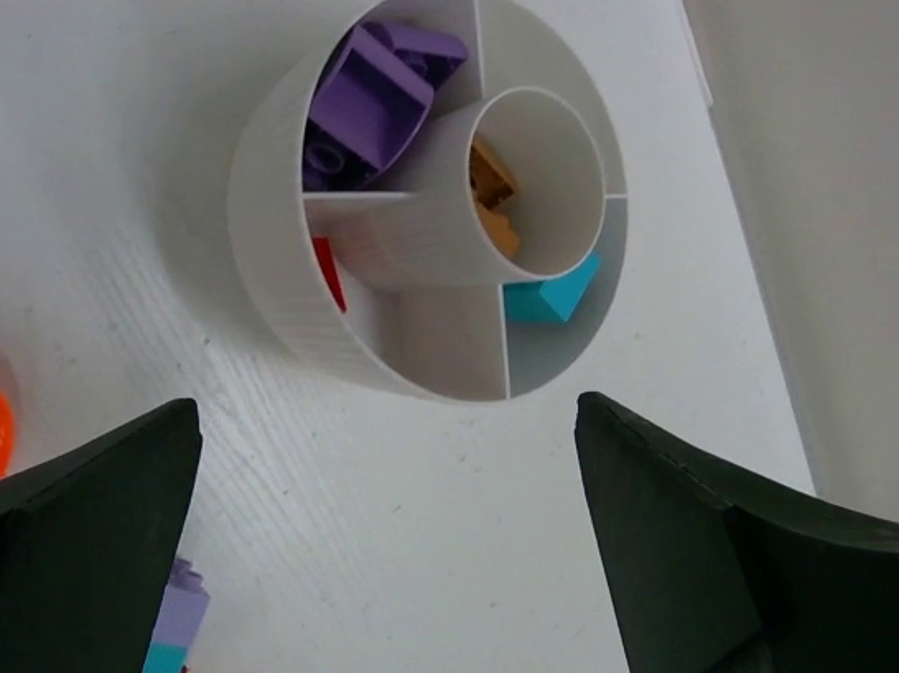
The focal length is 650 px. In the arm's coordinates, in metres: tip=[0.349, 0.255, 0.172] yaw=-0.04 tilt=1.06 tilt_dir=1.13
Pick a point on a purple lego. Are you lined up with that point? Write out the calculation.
Purple lego: pixel (185, 601)
Going straight down, the gripper lands at: (200, 391)
Offset right in the image: about -0.013 m
Offset up in the image: about -0.075 m
Image right, in the arm's axes = (cos(yaw), sin(yaw)) = (cos(-0.04), sin(-0.04)) = (0.999, -0.040)
Image up, in the arm's axes = (-sin(yaw), cos(yaw)) = (0.040, 0.999)
Move = offset right * image right + offset up * image up = -0.013 * (0.999, -0.040) + (-0.075) * (0.040, 0.999) = (-0.016, -0.074) m
Goal = tip + move = (0.349, 0.255) + (-0.016, -0.074) = (0.333, 0.181) m
Distance to move = sqrt((-0.016)^2 + (-0.074)^2) = 0.076 m
Lined up (within 0.02 m)? 0.076 >= 0.02, so no
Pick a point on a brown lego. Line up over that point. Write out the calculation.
Brown lego: pixel (493, 180)
Going straight down, the gripper lands at: (200, 391)
Offset right in the image: about 0.086 m
Offset up in the image: about 0.080 m
Image right, in the arm's axes = (cos(yaw), sin(yaw)) = (cos(-0.04), sin(-0.04)) = (0.999, -0.040)
Image up, in the arm's axes = (-sin(yaw), cos(yaw)) = (0.040, 0.999)
Move = offset right * image right + offset up * image up = 0.086 * (0.999, -0.040) + 0.080 * (0.040, 0.999) = (0.089, 0.076) m
Goal = tip + move = (0.349, 0.255) + (0.089, 0.076) = (0.438, 0.331) m
Distance to move = sqrt(0.089^2 + 0.076^2) = 0.117 m
Lined up to begin with (within 0.02 m)? 0.117 >= 0.02, so no
